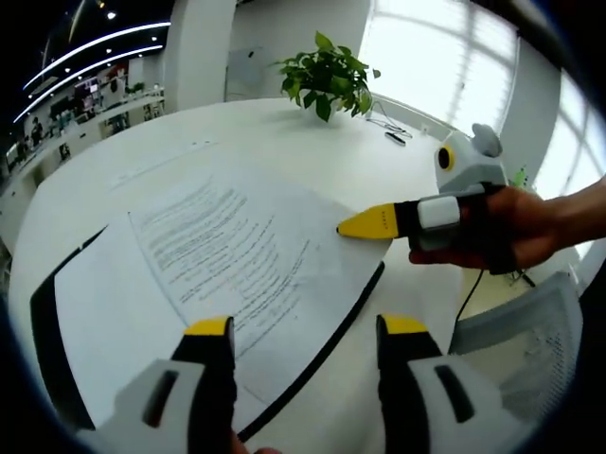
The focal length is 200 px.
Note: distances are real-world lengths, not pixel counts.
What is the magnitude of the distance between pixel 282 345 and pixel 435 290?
0.656 ft

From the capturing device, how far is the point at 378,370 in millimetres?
137

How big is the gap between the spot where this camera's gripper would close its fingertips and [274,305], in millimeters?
58

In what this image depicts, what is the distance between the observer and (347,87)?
0.520 meters

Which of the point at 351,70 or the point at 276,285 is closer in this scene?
the point at 276,285

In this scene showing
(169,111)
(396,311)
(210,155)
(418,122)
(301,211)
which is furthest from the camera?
(169,111)

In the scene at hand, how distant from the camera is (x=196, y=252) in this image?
18.9cm

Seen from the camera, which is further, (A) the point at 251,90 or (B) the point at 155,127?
(A) the point at 251,90

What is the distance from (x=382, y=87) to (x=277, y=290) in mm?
2448

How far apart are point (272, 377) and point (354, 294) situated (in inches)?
4.18

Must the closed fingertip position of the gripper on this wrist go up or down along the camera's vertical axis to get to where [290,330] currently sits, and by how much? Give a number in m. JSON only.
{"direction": "down", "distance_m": 0.027}

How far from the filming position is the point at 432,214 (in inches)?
4.88

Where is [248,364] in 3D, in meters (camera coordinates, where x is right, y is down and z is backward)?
(-0.043, 0.106, -0.122)

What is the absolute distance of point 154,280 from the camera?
154 mm

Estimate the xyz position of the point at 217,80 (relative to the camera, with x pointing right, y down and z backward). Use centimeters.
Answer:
(-124.0, -206.1, -205.4)

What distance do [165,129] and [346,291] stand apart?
29.20 inches

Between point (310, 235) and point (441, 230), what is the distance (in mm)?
143

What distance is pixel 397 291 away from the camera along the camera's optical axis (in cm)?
20.4

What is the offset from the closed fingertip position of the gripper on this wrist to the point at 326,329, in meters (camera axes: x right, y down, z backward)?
(0.014, 0.028, -0.037)

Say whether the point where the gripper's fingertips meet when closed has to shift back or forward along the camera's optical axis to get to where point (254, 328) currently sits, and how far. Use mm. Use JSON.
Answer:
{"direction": "forward", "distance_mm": 30}

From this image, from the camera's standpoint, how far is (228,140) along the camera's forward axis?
1.473 feet

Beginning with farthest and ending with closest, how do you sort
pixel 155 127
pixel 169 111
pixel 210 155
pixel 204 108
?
pixel 169 111 > pixel 204 108 > pixel 155 127 > pixel 210 155

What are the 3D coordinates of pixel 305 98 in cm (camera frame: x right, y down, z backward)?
(0.1, -45.4, -60.4)

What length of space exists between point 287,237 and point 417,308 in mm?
173

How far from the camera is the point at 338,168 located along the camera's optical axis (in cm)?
40.5

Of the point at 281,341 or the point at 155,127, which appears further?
the point at 155,127

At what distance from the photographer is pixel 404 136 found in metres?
0.904
